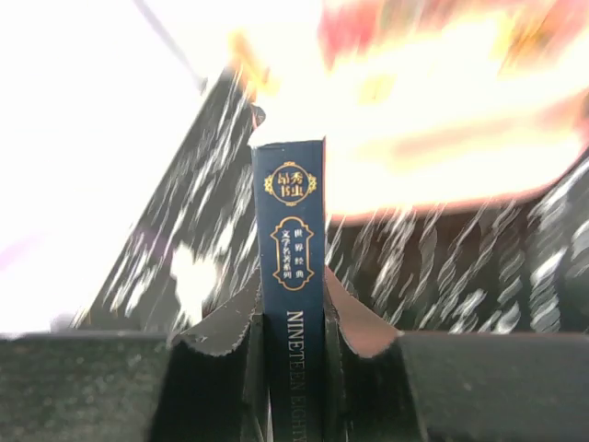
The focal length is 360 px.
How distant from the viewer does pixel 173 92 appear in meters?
0.864

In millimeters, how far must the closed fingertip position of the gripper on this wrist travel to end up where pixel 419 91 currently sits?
252

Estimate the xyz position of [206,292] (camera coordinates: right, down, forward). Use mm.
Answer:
(-155, 114, 609)

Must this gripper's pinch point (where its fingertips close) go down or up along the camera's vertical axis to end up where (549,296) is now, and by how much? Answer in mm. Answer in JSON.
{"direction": "down", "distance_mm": 65}

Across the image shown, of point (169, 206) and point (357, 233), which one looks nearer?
point (357, 233)

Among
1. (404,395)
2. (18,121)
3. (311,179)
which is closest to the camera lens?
(404,395)

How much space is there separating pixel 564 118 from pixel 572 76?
7.95 inches

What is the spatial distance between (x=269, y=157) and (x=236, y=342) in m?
0.038

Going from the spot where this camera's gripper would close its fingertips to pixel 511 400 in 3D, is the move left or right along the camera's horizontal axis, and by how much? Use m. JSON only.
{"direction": "right", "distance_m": 0.020}

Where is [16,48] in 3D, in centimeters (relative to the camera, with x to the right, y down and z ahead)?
(-46.6, -29.1, 58.9)

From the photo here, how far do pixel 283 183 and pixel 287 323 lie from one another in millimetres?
38

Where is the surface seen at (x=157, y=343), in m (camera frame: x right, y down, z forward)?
(-0.014, 0.012, 0.035)

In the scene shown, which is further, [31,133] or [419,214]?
[31,133]

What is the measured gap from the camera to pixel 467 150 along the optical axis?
508 mm

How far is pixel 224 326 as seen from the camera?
0.083 metres

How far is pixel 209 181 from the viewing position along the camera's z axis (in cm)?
72.2

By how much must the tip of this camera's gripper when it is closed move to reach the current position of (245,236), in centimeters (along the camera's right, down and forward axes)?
(-9.0, 0.0, 48.0)

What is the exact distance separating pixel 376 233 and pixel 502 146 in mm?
209

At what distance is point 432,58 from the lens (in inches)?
12.74

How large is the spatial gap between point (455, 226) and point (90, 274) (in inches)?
27.40

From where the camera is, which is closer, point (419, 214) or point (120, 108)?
point (419, 214)

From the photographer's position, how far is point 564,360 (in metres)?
0.032

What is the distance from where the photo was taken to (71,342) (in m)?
0.034

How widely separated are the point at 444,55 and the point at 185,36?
2.278ft

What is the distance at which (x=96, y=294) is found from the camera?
0.708 m

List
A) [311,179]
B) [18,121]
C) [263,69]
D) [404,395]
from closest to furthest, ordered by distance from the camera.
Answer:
1. [404,395]
2. [311,179]
3. [263,69]
4. [18,121]

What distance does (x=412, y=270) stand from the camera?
0.494 meters
